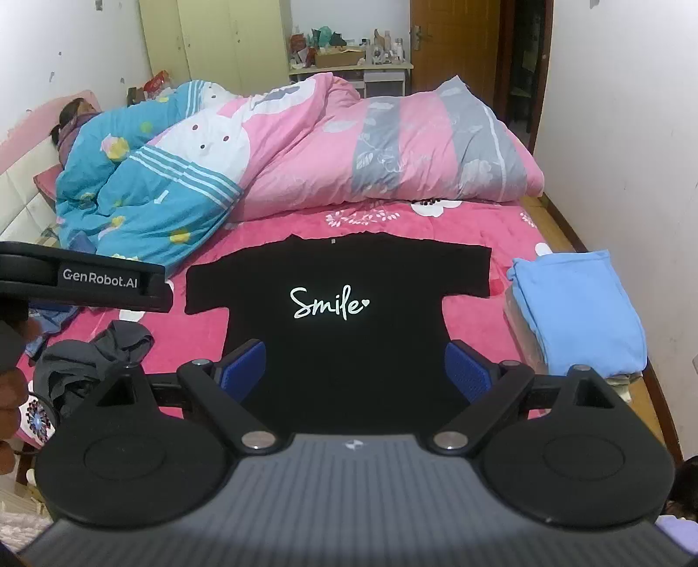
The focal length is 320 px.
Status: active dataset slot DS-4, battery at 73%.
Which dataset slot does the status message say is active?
The active dataset slot is DS-4.

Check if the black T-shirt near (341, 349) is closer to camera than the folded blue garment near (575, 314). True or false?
false

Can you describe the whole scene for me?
This is a bedroom seen from above a hand-held gripper, with a bed covered in a pink floral sheet. Clothes are laid out and stacked on the bed, and colourful quilts are bunched up toward the far side. A pale cupboard, a cluttered table and a brown door are in the background.

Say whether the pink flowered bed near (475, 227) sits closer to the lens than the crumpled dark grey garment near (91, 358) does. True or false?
false

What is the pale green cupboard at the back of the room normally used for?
Storing clothes and belongings

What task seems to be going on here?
Someone appears to be folding clothes on a bed using hand-held grippers.

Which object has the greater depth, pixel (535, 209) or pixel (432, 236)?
pixel (535, 209)

